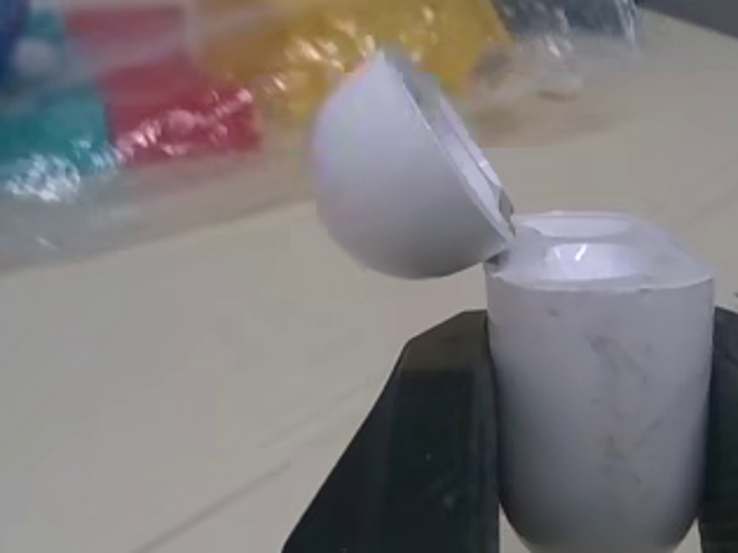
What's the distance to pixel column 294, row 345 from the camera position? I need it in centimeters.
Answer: The distance from the camera to pixel column 294, row 345 is 36.0 centimeters.
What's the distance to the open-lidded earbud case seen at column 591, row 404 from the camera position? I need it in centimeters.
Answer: The distance from the camera to the open-lidded earbud case seen at column 591, row 404 is 7.4 centimeters.
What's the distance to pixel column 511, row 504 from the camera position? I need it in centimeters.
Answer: The distance from the camera to pixel column 511, row 504 is 8.2 centimeters.
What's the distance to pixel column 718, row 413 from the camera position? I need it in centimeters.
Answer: The distance from the camera to pixel column 718, row 413 is 7.7 centimeters.
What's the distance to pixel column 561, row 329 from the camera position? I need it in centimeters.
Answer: The distance from the camera to pixel column 561, row 329 is 7.3 centimeters.
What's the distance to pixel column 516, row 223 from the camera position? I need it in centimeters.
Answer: The distance from the camera to pixel column 516, row 223 is 8.5 centimeters.
